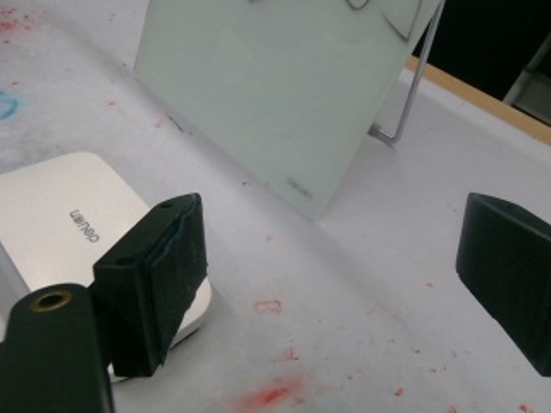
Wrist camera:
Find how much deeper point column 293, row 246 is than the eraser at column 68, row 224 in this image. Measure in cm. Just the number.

4.1

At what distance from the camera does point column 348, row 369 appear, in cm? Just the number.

18.1

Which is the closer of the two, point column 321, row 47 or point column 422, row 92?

point column 321, row 47

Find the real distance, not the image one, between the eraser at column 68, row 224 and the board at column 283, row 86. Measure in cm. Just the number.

14.3

